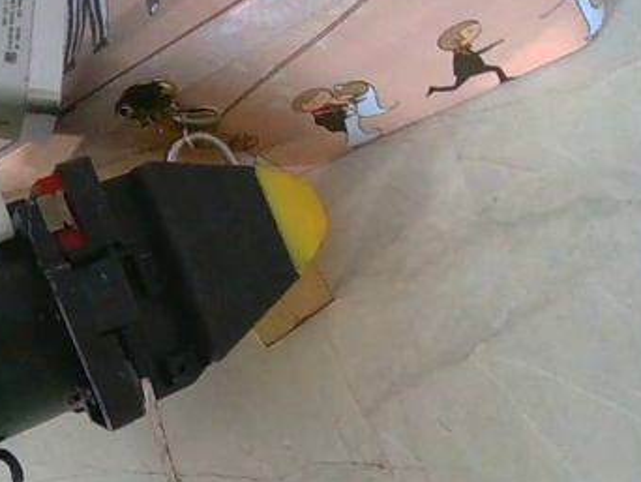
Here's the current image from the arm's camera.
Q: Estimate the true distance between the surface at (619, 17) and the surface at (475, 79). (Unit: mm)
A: 44 mm.
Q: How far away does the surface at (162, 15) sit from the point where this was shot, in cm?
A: 22.0 cm.
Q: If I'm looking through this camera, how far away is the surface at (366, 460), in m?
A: 0.230 m.
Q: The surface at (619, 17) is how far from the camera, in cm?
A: 24.0 cm.
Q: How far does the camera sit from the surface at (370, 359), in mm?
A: 242 mm.
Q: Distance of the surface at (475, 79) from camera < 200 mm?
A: No.
